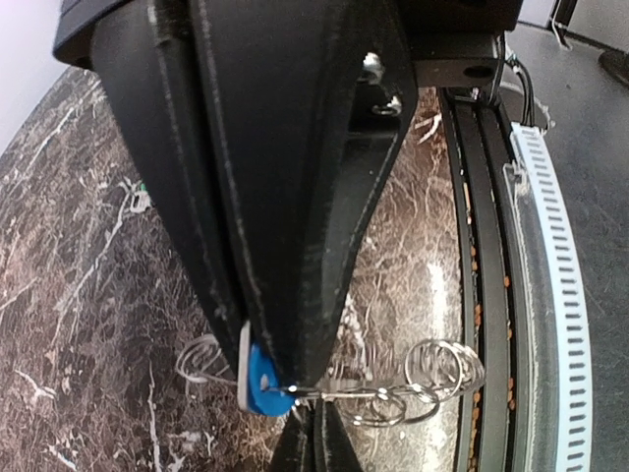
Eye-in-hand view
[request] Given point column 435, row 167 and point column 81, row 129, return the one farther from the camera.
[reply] Point column 81, row 129.
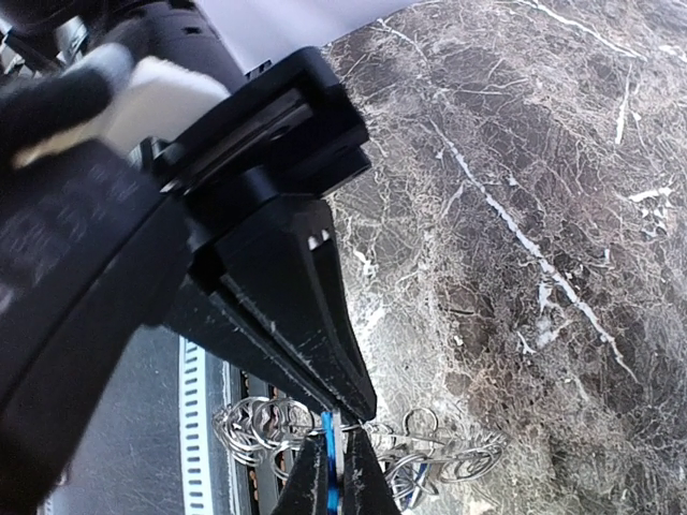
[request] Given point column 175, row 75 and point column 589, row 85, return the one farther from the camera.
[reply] Point column 589, row 85.
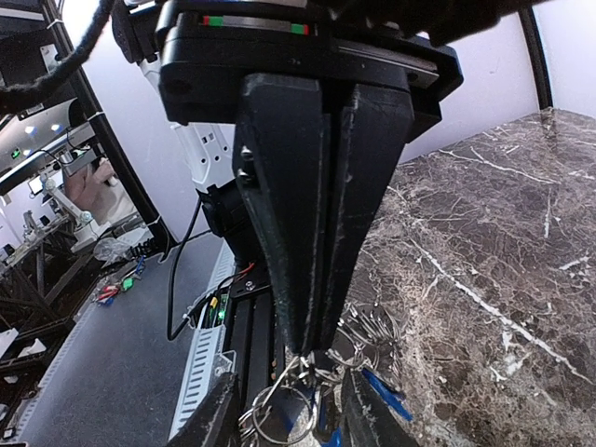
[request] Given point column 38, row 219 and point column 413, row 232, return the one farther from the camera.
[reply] Point column 38, row 219.
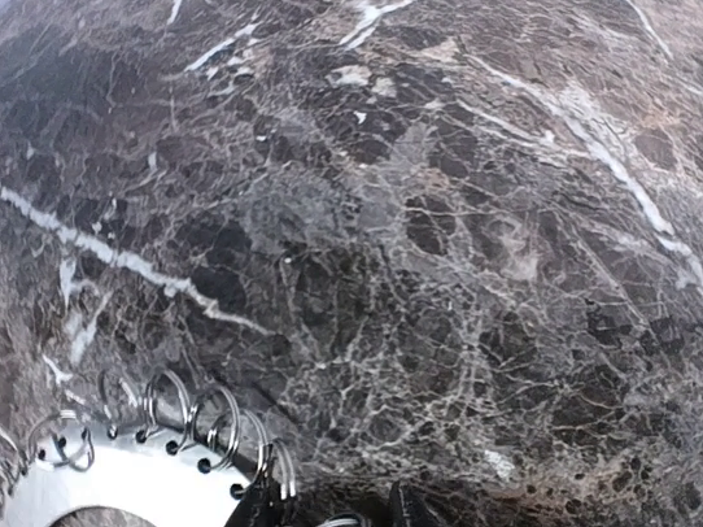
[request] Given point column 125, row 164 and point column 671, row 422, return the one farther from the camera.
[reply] Point column 125, row 164.
